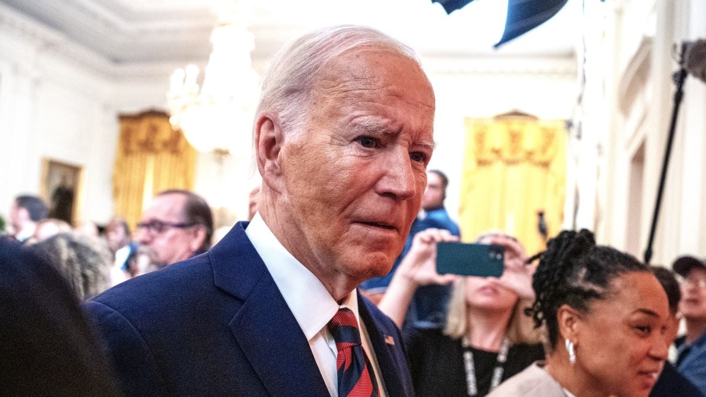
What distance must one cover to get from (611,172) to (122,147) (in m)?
9.87

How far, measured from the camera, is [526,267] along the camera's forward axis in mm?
3141

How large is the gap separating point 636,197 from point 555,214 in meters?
4.29

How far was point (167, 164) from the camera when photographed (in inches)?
585

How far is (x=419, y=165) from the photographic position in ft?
4.60

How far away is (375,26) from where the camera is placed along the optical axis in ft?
4.91

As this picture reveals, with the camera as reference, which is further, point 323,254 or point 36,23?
point 36,23

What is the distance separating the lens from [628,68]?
759 centimetres

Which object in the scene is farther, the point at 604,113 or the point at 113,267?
the point at 604,113

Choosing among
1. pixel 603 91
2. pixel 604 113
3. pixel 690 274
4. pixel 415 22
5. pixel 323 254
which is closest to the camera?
pixel 323 254

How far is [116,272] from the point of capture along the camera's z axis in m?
4.22

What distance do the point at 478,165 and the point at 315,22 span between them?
3860 millimetres

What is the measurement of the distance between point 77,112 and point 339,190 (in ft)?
46.6

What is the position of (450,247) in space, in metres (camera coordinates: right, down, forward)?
(0.36, 0.18, 2.73)

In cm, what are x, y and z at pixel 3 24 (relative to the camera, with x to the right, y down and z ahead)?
(-572, -284, 1210)

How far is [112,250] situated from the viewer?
21.9 feet

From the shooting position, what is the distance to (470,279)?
3379 mm

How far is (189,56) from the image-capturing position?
14531 millimetres

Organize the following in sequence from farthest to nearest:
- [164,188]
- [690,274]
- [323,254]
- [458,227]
[164,188], [458,227], [690,274], [323,254]

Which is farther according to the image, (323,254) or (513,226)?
(513,226)

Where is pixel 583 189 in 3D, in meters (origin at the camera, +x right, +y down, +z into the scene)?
(2.13, -0.08, 6.82)

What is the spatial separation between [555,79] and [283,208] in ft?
40.9

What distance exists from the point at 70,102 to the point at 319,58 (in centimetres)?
1391
